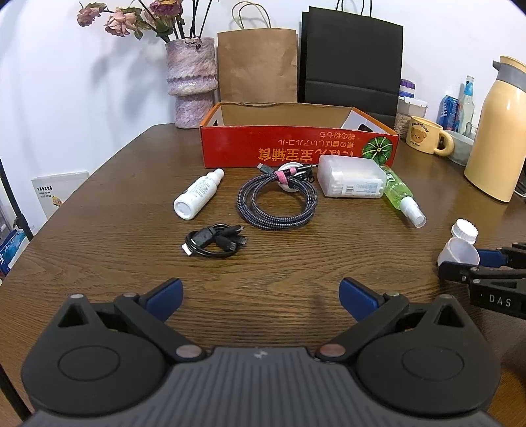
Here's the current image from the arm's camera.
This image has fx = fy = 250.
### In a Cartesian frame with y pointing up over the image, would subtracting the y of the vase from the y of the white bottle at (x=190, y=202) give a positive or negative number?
negative

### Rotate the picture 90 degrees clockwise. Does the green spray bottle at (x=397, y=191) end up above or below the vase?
below

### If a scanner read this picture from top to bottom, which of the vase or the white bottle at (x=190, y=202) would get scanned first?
the vase

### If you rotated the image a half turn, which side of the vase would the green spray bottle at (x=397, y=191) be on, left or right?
left

